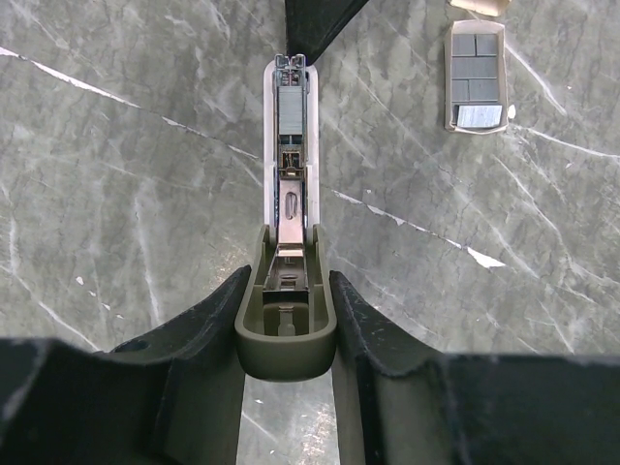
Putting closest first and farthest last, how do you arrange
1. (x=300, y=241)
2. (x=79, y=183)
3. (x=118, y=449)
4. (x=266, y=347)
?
(x=118, y=449), (x=266, y=347), (x=300, y=241), (x=79, y=183)

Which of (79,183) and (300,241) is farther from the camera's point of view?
(79,183)

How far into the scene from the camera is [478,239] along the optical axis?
218mm

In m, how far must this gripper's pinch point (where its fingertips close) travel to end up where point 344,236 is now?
0.072

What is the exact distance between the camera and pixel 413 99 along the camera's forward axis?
0.217m

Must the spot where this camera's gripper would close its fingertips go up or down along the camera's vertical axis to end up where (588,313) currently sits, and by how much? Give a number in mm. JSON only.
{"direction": "down", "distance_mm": 29}

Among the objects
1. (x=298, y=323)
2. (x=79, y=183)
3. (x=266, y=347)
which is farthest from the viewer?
(x=79, y=183)

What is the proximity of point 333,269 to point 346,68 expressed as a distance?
115 mm

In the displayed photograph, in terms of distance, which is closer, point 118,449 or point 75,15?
point 118,449

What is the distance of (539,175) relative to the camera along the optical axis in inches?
8.67

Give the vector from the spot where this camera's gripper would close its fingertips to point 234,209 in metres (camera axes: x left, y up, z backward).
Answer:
(0.035, 0.032, -0.063)

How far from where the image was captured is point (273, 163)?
0.193 metres

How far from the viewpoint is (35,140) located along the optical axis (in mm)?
207

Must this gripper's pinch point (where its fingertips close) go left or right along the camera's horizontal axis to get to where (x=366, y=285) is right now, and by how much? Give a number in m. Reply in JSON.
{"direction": "right", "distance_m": 0.039}

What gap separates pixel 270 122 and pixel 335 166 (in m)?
0.044

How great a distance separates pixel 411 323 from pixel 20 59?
26.3 centimetres

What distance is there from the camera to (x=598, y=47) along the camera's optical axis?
222 millimetres

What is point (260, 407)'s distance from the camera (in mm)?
210

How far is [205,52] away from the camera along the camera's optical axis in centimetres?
21.2

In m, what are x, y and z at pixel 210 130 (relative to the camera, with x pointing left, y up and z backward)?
(0.055, 0.059, -0.212)

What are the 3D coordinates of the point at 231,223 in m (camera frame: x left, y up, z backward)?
(0.043, 0.007, -0.212)

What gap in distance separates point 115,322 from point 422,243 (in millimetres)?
178

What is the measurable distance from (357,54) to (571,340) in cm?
20.8

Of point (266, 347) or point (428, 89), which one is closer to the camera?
point (266, 347)

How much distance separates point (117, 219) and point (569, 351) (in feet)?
0.887

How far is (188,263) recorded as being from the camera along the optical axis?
0.211m

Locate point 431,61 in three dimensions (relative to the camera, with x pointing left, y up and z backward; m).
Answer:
(-0.071, 0.100, -0.218)
